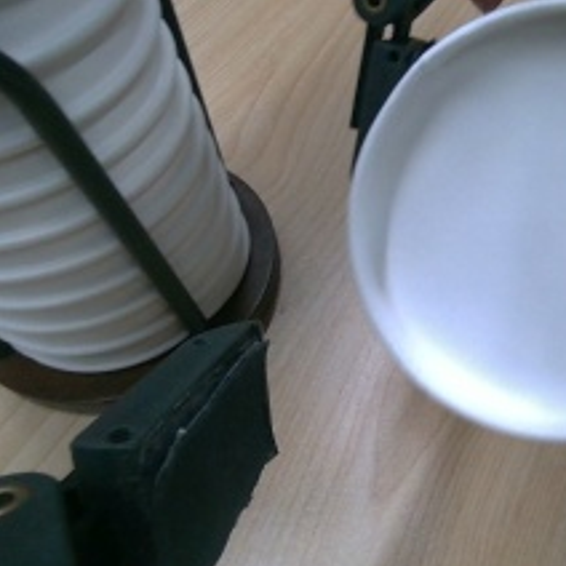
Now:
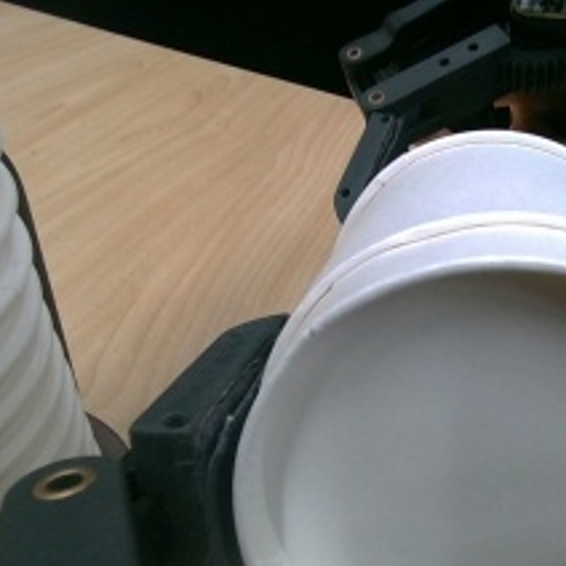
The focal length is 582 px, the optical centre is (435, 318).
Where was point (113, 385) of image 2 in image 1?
[253, 152]
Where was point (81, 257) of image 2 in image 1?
[224, 27]
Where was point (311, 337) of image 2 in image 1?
moved
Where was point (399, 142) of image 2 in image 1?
out of view
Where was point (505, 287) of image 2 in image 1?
moved
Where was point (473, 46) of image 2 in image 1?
out of view
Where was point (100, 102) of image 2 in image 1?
out of view
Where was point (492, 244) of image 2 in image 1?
out of view
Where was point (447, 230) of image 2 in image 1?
out of view
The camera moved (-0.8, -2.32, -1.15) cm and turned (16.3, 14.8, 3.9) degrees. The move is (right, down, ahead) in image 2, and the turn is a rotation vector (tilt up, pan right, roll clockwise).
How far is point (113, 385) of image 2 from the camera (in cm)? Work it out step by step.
Match in image 1: (253, 152)
Lens distortion: small
Corrected for the turn = (253, 152) rotated by (-16.3, -14.8, -3.9) degrees = (73, 332)
Shift in y = 332 - 385 = -53 px
Pixels from centre = 332 - 318 = 14 px
Depth = (focal length * move down - pixels from centre * move ahead) / shift = (582 * (-2.32) - 14 * (-1.15)) / (-53) = (-1350.24 - (-16.1)) / (-53) = -1334.14 / (-53) = 25.2 cm
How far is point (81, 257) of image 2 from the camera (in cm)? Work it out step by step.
Match in image 1: (224, 27)
Lens distortion: small
Corrected for the turn = (224, 27) rotated by (-16.3, -14.8, -3.9) degrees = (48, 208)
Shift in y = 208 - 257 = -49 px
Pixels from centre = 208 - 318 = -110 px
Depth = (focal length * move down - pixels from centre * move ahead) / shift = (582 * (-2.32) - (-110) * (-1.15)) / (-49) = (-1350.24 - 126.5) / (-49) = -1476.74 / (-49) = 30.1 cm
